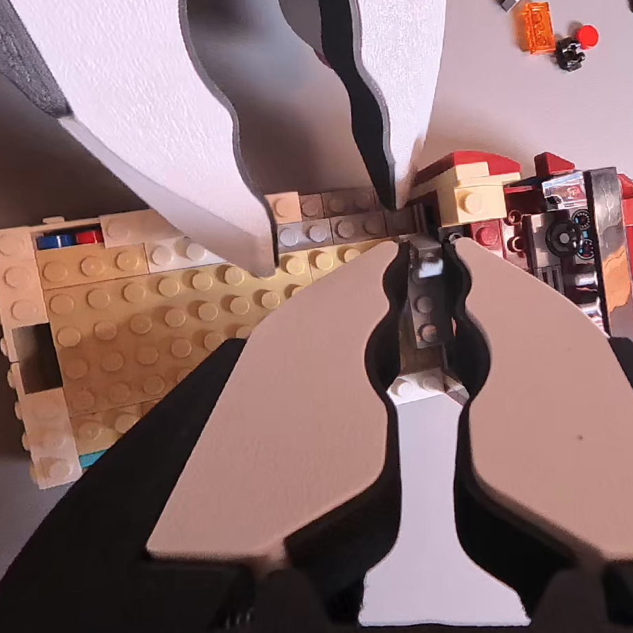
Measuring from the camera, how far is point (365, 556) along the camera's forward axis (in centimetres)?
7.6

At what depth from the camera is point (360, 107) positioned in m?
0.12

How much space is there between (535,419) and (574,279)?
0.08 metres

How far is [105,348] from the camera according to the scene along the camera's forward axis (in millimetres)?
158

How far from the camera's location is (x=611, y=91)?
181mm

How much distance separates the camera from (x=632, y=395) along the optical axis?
7.7 cm

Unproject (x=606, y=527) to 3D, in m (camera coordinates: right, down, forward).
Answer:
(0.034, 0.025, 0.062)

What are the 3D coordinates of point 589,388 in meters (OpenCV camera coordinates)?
(0.042, 0.011, 0.079)

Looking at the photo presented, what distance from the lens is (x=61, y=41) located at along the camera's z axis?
0.305 feet

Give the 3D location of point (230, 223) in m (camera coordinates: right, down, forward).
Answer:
(-0.016, -0.020, 0.120)

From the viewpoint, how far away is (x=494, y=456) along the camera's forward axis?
7.2cm

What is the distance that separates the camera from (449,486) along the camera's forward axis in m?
0.19

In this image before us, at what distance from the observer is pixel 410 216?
6.32 inches
